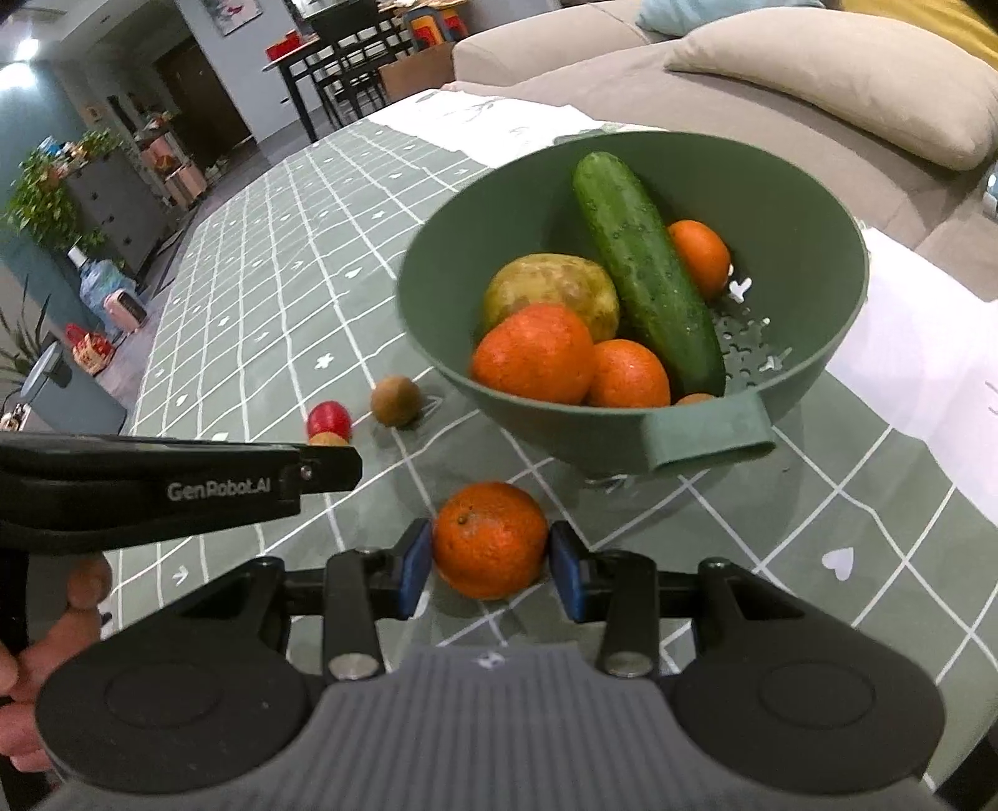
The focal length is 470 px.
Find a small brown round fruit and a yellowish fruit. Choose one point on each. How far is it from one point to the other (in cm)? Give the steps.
Small brown round fruit: at (397, 398), depth: about 23.4 cm
Yellowish fruit: at (577, 282), depth: about 18.5 cm
Difference across the image: about 9.5 cm
Depth difference = 23.4 - 18.5 = 4.9 cm
Total distance = sqrt(difference across the image^2 + depth difference^2) = sqrt(9.5^2 + 4.9^2) = 10.7 cm
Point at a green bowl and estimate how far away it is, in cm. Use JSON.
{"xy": [791, 237], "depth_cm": 17.5}
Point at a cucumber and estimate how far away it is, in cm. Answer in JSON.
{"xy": [663, 305], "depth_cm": 18.4}
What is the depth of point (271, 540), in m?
0.231
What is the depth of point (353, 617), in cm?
6.9
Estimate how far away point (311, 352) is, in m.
0.319
